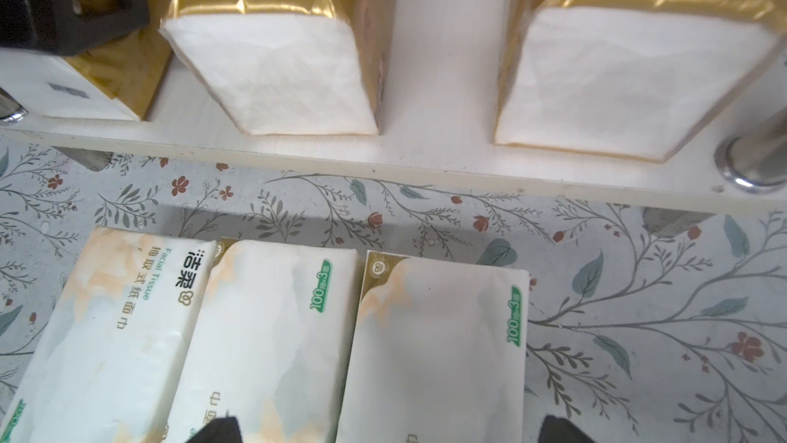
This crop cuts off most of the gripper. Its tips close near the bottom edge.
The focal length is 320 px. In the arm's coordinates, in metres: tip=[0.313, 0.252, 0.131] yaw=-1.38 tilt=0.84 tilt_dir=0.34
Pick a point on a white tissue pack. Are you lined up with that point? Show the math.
White tissue pack: at (79, 435)
Going straight down, the gripper lands at: (410, 420)
Error right in the picture ~ -0.170 m
Error up in the picture ~ -0.011 m
Picture right, in the arm's axes = (cos(yaw), sin(yaw)) = (cos(-1.38), sin(-1.38)) = (0.190, -0.982)
Picture up, in the arm's axes = (-sin(yaw), cos(yaw)) = (0.982, 0.190)
Move = error right * picture right + error up * picture up = -0.170 * (0.190, -0.982) + (-0.011) * (0.982, 0.190) = (-0.043, 0.165) m
Target = tip + move = (0.313, 0.252) + (-0.043, 0.165) = (0.270, 0.417) m
Length of the move = sqrt((-0.043)**2 + 0.165**2) = 0.171 m
Lined up (within 0.02 m)? 0.171 >= 0.02, so no
